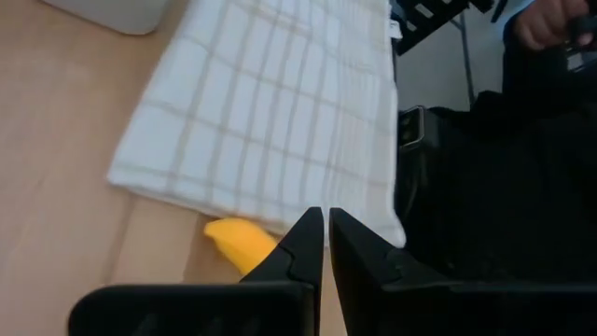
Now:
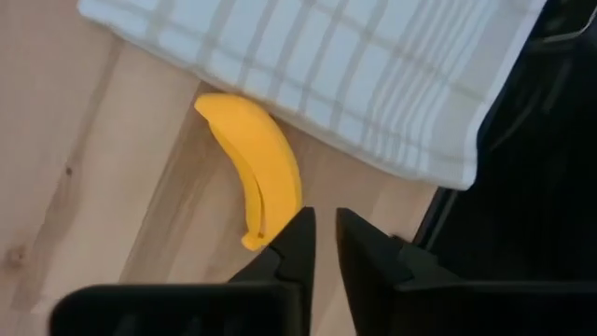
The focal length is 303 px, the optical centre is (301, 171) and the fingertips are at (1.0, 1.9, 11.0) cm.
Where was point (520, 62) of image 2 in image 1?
[398, 158]
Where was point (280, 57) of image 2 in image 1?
[257, 185]
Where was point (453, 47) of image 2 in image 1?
[359, 158]
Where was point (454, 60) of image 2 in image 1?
[363, 166]
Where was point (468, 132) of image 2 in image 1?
[387, 208]
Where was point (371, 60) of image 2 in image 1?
[314, 175]
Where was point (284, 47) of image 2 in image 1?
[260, 178]
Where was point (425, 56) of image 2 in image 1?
[346, 167]
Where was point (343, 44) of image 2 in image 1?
[294, 169]
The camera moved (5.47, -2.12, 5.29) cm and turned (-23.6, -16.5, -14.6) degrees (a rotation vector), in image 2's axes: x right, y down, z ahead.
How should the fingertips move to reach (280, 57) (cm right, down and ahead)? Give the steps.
Same point in image 1: (257, 185)
Lens distortion: small
With the camera's turn undone = (257, 185) rotated by (23.6, 16.5, 14.6) degrees = (360, 54)
Disparity in x = 360 - 280 = 80 px
Pixels from centre = 360 - 301 = 59 px
Depth = (focal length × move right - pixels from centre × move ahead) / disparity = (303 × 5.47 - 59 × 5.29) / 80 = (1657.41 - 312.11) / 80 = 1345.3 / 80 = 16.8 cm
Right of the camera = (x - centre x) × depth / focal length = (280 - 301) × 16.8 / 303 = -1.2 cm
Down from the camera = (y - centre y) × depth / focal length = (57 - 171) × 16.8 / 303 = -6.3 cm
From the fingertips = (right, down, depth) - fingertips = (-1.2, -6.3, 16.8) - (1.0, 1.9, 11.0) = (-2.2, -8.2, 5.8) cm
Between the fingers? no
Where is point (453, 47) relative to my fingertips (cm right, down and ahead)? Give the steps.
Same point in image 1: (359, 158)
Lens distortion: small
With the camera's turn undone = (359, 158) rotated by (23.6, 16.5, 14.6) degrees = (490, 46)
Disparity in x = 490 - 453 = 37 px
Pixels from centre = 490 - 301 = 189 px
Depth = (focal length × move right - pixels from centre × move ahead) / disparity = (303 × 5.47 - 189 × 5.29) / 37 = (1657.41 - 999.81) / 37 = 657.6 / 37 = 17.8 cm
Right of the camera ≈ 9.1 cm
Down from the camera ≈ -7.4 cm
From the fingertips = (right, down, depth) - fingertips = (9.1, -7.4, 17.8) - (1.0, 1.9, 11.0) = (8.1, -9.3, 6.8) cm
Between the fingers? no
